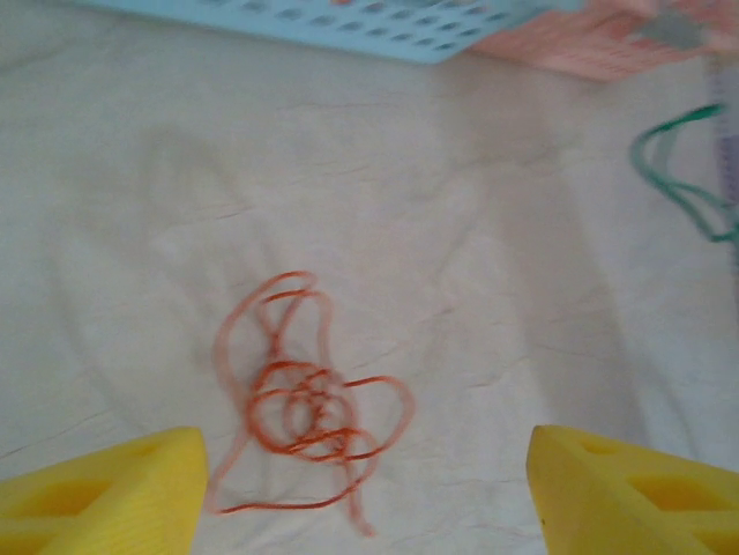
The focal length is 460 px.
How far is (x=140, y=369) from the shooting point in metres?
0.16

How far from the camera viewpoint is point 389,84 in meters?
0.23

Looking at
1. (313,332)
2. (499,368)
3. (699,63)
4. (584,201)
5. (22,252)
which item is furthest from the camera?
(699,63)

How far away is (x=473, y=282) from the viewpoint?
0.845 ft

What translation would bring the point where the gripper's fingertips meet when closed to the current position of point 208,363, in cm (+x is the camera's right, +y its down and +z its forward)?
(-5.9, -0.4, 7.6)

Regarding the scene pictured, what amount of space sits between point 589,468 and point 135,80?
18.0 centimetres

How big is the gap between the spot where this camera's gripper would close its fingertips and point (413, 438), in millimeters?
140

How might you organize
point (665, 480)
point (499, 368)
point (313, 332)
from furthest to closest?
point (499, 368) → point (313, 332) → point (665, 480)

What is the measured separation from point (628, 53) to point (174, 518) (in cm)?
36.0

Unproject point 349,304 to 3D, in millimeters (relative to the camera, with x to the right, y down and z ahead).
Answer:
(-6, 12, 208)

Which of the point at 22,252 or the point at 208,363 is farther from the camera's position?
the point at 208,363

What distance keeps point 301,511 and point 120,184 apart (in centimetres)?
14.5

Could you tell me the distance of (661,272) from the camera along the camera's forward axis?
15.90 inches

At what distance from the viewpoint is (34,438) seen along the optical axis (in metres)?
0.14

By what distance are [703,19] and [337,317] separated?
1.143ft

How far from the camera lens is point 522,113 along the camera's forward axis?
0.30m

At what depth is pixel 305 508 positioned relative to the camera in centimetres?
18.7

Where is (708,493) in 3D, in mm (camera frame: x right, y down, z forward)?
(50, 31, 65)

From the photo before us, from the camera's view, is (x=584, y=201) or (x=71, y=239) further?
(x=584, y=201)

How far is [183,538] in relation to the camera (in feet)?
0.27

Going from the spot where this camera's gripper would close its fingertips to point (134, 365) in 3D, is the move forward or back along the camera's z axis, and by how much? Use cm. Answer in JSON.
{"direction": "forward", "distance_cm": 6.2}

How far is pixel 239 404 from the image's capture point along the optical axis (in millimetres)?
175

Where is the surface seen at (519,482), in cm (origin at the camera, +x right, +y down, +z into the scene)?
(9.2, 12.0, 26.7)

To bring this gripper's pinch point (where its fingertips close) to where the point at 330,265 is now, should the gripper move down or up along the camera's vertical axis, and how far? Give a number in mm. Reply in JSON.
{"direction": "up", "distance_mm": 41}

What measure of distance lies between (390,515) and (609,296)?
242 mm

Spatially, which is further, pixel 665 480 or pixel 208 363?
pixel 208 363

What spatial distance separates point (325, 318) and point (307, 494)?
7.3 centimetres
